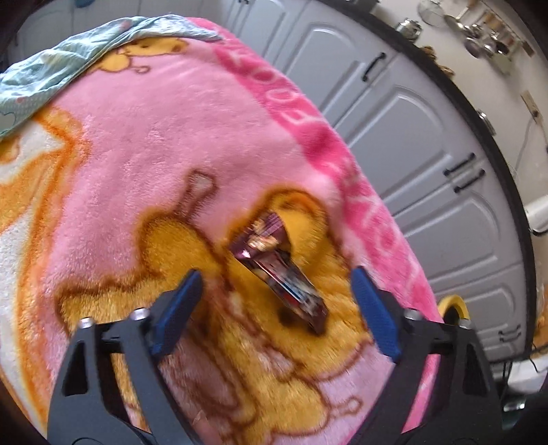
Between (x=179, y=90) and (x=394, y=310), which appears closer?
(x=394, y=310)

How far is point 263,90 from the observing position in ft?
0.69

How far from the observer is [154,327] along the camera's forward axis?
0.06 metres

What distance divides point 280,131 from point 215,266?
0.442ft

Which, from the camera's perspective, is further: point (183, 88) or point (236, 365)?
point (183, 88)

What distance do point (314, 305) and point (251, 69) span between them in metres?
0.27

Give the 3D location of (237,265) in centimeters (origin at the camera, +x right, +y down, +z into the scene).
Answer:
(-2.2, 2.9, 12.6)

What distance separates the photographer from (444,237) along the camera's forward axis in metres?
0.56

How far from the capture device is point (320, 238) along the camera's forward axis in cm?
14.9

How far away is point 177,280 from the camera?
10.8cm

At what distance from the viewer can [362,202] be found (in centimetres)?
19.6

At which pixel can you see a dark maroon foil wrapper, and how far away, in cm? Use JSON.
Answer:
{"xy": [284, 274], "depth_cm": 11.8}

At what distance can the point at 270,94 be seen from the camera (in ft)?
0.69

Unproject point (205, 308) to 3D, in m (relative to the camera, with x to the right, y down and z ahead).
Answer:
(-0.039, 0.052, 0.107)

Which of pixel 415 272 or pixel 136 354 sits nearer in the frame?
pixel 136 354

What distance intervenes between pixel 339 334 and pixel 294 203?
10.4 centimetres

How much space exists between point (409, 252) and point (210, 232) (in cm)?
20.4

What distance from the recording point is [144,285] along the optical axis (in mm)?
98
